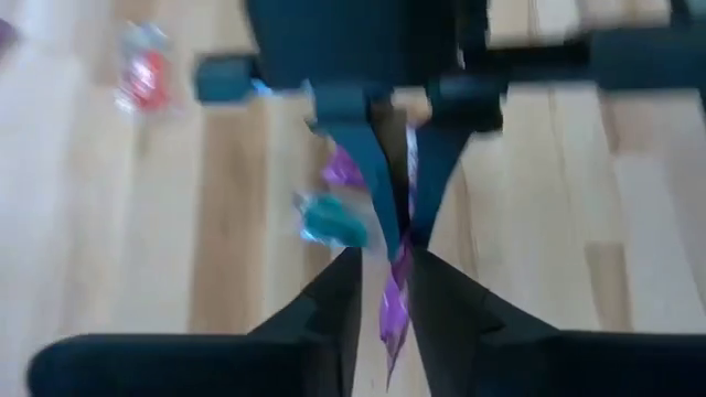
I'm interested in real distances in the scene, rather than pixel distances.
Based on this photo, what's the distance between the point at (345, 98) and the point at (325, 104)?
0.8cm
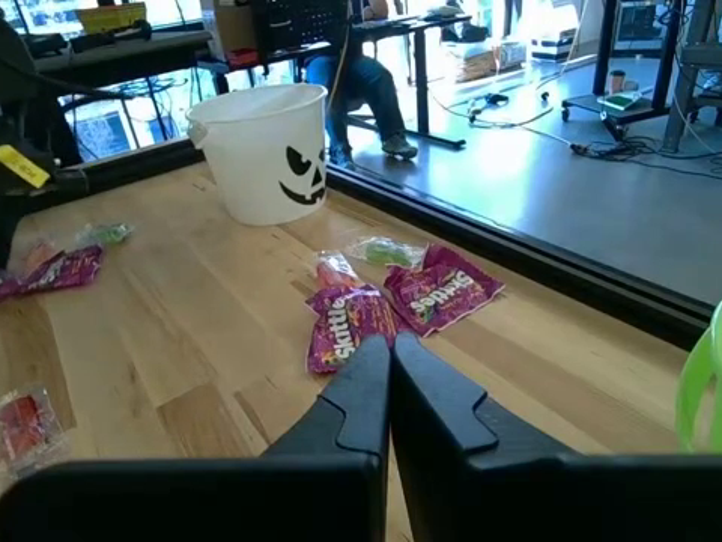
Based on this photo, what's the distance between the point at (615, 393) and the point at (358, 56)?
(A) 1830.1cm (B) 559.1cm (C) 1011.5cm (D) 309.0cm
D
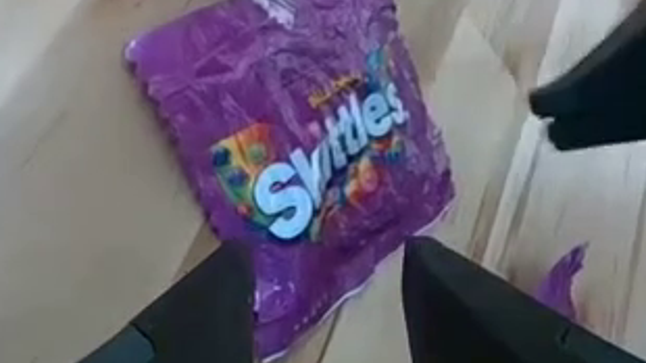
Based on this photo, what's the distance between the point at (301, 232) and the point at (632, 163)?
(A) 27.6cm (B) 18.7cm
B
